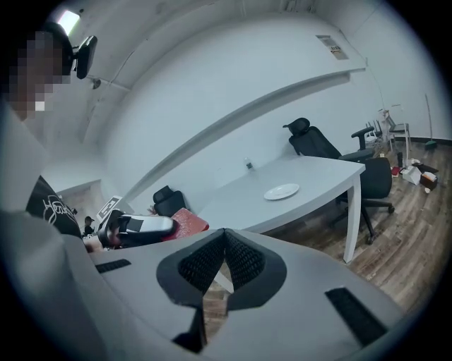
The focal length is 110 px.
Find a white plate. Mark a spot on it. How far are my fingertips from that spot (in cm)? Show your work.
Where the fingertips would meet: at (219, 229), depth ≈ 10.7 cm
White plate: at (282, 190), depth ≈ 50.1 cm
Forward = object depth - fingertip depth = 50.1 - 10.7 = 39.4 cm
Right of the fingertips ≈ 29.0 cm
Down from the fingertips ≈ 0.3 cm
Total distance = √(forward² + right² + down²) = √(39.4² + 29.0² + 0.3²) = 48.9 cm
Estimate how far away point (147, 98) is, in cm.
116.7
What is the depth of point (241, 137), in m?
1.259
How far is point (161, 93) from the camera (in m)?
1.125
